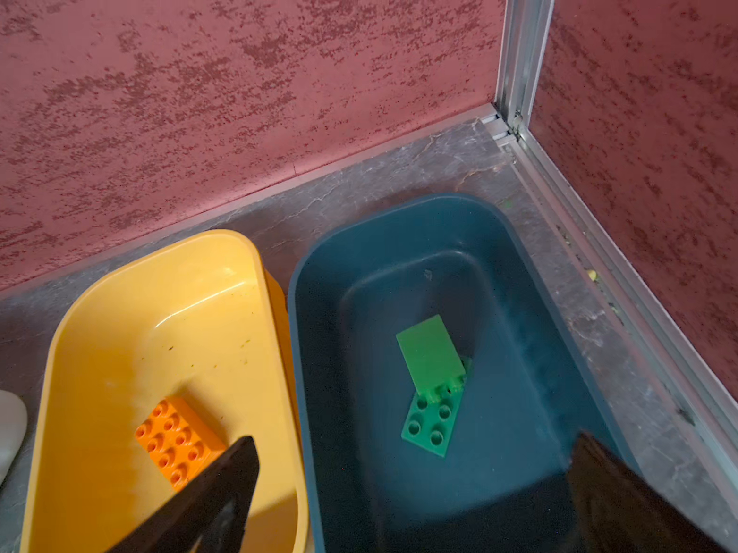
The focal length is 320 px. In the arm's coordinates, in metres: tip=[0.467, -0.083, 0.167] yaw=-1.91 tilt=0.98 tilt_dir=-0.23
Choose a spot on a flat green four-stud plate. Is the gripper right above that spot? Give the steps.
Flat green four-stud plate: pixel (429, 426)
Spot straight below the gripper: (439, 461)
Gap right in the image ~ -0.005 m
Gap up in the image ~ 0.020 m
Image right, in the arm's axes = (cos(yaw), sin(yaw)) = (cos(-1.91), sin(-1.91)) = (-0.333, -0.943)
Image up, in the arm's axes = (-sin(yaw), cos(yaw)) = (0.943, -0.333)
Move = gap right * image right + gap up * image up = -0.005 * (-0.333, -0.943) + 0.020 * (0.943, -0.333) = (0.021, -0.002) m
Target = tip + move = (0.467, -0.083) + (0.021, -0.002) = (0.488, -0.085) m
Distance to move = sqrt(0.021**2 + (-0.002)**2) = 0.021 m
Lined up (within 0.02 m)? 0.021 >= 0.02, so no
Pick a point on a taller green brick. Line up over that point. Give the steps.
Taller green brick: pixel (427, 353)
Spot straight below the gripper: (439, 461)
Gap right in the image ~ -0.002 m
Gap up in the image ~ 0.056 m
Image right, in the arm's axes = (cos(yaw), sin(yaw)) = (cos(-1.91), sin(-1.91)) = (-0.333, -0.943)
Image up, in the arm's axes = (-sin(yaw), cos(yaw)) = (0.943, -0.333)
Move = gap right * image right + gap up * image up = -0.002 * (-0.333, -0.943) + 0.056 * (0.943, -0.333) = (0.053, -0.017) m
Target = tip + move = (0.467, -0.083) + (0.053, -0.017) = (0.520, -0.100) m
Distance to move = sqrt(0.053**2 + (-0.017)**2) = 0.056 m
Lined up already (within 0.02 m)? 0.056 >= 0.02, so no
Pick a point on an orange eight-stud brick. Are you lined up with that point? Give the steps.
Orange eight-stud brick: pixel (177, 441)
Spot straight below the gripper: (439, 461)
Gap right in the image ~ -0.189 m
Gap up in the image ~ 0.013 m
Image right, in the arm's axes = (cos(yaw), sin(yaw)) = (cos(-1.91), sin(-1.91)) = (-0.333, -0.943)
Image up, in the arm's axes = (-sin(yaw), cos(yaw)) = (0.943, -0.333)
Move = gap right * image right + gap up * image up = -0.189 * (-0.333, -0.943) + 0.013 * (0.943, -0.333) = (0.075, 0.174) m
Target = tip + move = (0.467, -0.083) + (0.075, 0.174) = (0.542, 0.091) m
Distance to move = sqrt(0.075**2 + 0.174**2) = 0.189 m
Lined up (within 0.02 m)? 0.189 >= 0.02, so no
